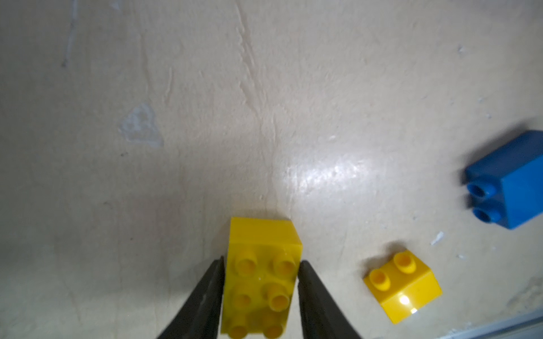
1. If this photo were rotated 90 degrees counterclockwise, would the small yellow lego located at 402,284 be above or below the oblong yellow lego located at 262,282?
above
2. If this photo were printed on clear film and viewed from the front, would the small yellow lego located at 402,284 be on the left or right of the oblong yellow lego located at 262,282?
right
